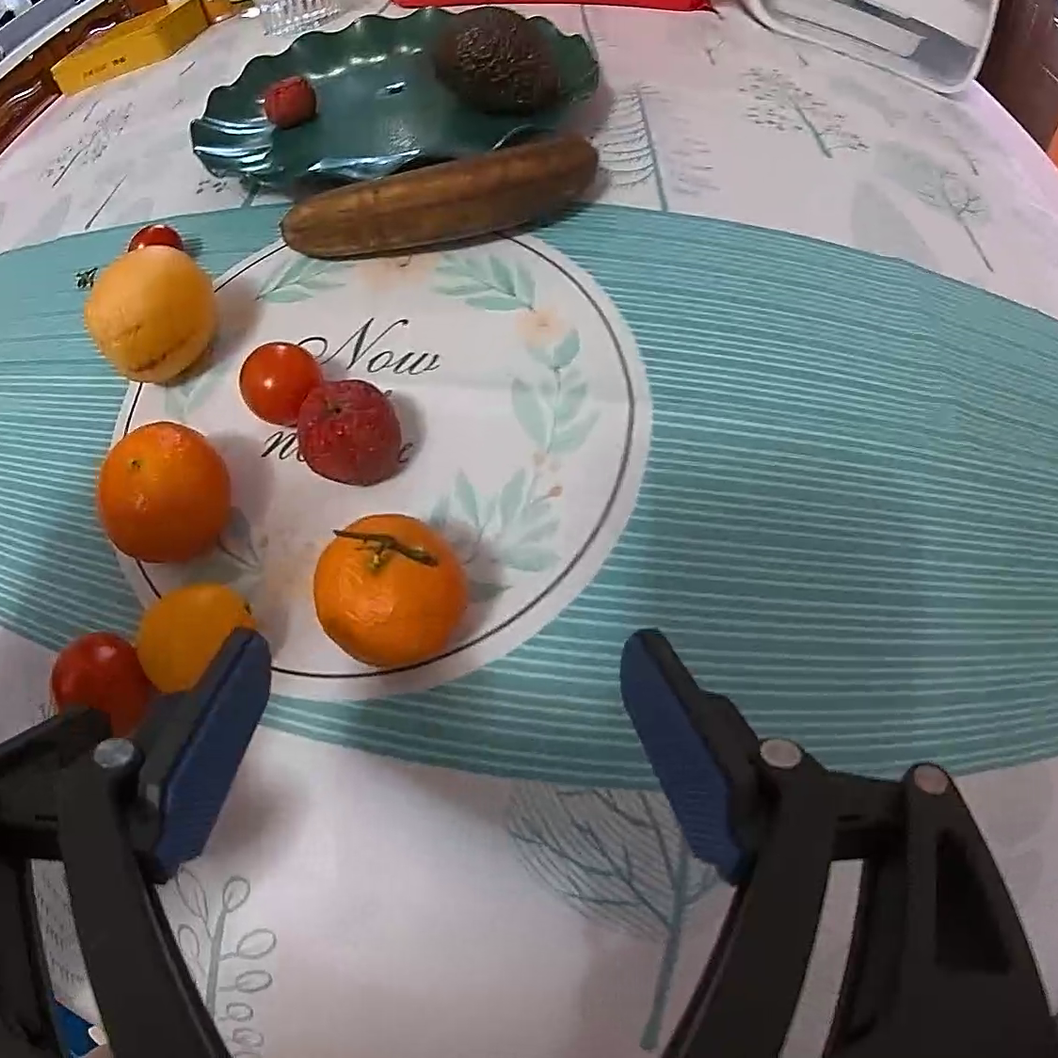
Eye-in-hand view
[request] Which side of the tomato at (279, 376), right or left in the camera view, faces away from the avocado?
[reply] Left.
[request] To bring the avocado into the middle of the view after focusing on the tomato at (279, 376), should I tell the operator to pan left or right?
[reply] Right.
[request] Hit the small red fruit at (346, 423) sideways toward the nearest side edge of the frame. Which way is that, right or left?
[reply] Left.
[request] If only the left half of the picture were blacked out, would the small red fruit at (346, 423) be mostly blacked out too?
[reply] Yes.
